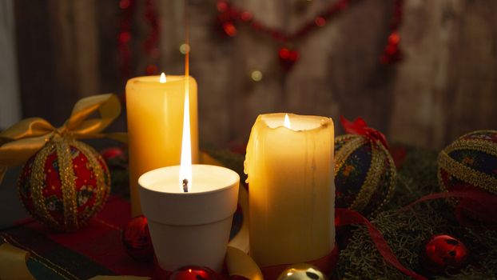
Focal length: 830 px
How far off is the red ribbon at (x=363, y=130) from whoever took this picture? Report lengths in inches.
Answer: 29.3in
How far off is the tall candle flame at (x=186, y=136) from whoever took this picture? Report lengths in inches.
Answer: 25.1in
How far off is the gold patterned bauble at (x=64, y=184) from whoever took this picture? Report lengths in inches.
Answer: 28.2in
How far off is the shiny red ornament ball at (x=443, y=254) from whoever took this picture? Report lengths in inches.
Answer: 24.2in
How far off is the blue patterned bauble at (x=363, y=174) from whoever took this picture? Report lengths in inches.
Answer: 27.8in
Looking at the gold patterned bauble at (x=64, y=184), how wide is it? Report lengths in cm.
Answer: 7.7cm
